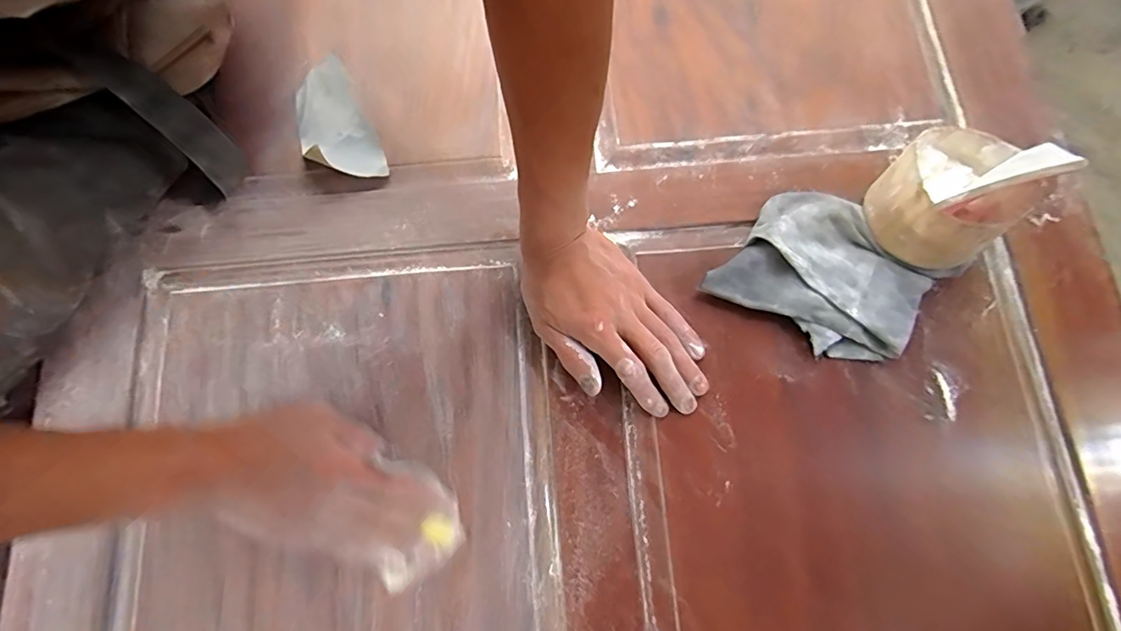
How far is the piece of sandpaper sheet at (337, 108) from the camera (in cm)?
46.4
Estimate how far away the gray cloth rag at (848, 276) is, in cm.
41.8
